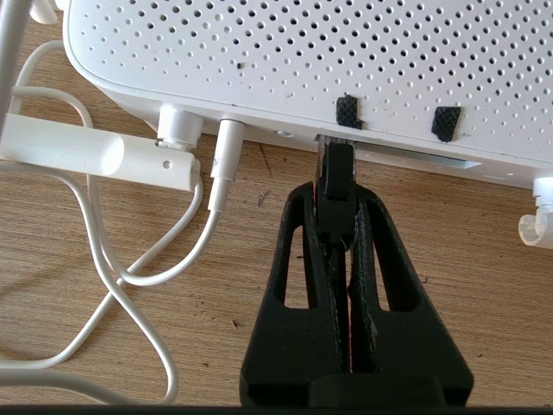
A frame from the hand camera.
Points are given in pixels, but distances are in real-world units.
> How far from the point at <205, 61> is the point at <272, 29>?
25 mm
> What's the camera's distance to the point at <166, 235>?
165 mm
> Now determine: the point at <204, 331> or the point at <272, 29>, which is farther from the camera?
the point at <204, 331>
